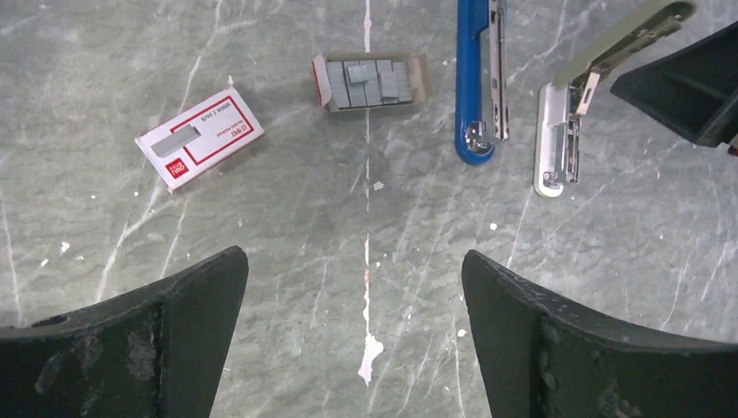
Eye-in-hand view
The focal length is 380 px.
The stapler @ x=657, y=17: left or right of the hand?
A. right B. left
A
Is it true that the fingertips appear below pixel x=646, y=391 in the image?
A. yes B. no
B
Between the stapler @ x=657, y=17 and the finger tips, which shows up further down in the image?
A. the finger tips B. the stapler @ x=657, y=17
A
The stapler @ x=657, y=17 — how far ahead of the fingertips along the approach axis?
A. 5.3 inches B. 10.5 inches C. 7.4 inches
C
